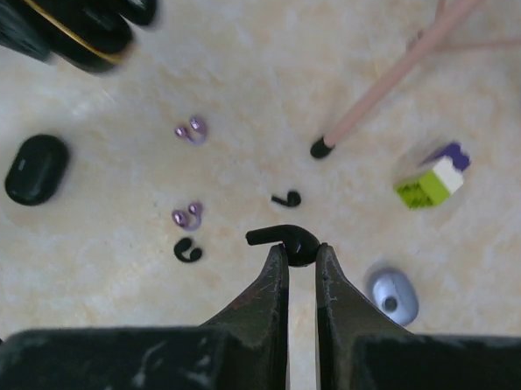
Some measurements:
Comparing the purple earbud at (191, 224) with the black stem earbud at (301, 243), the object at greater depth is the purple earbud.
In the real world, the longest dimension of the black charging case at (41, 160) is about 6.6 cm.
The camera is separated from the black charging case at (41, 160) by 33.4 cm.
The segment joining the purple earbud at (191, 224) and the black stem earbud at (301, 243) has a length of 26.6 cm.
